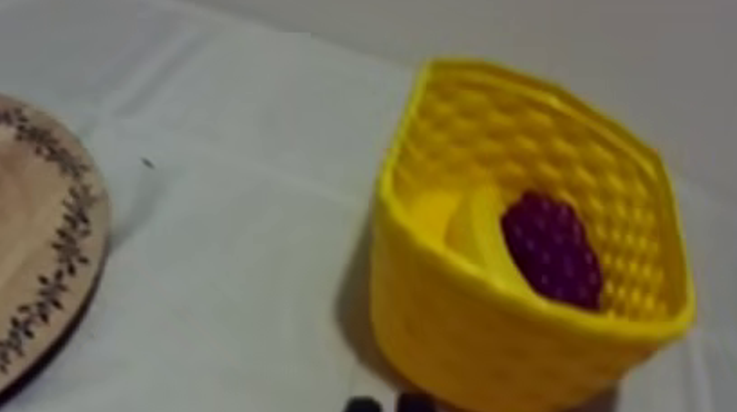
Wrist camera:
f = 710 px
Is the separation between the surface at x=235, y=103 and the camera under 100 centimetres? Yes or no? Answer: yes
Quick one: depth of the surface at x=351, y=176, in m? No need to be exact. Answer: 0.51 metres or so.
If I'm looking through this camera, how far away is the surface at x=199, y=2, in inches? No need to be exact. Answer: Estimated at 26 inches.
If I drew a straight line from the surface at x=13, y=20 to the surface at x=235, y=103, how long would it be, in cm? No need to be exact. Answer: They're about 24 centimetres apart.
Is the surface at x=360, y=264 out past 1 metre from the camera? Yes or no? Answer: no
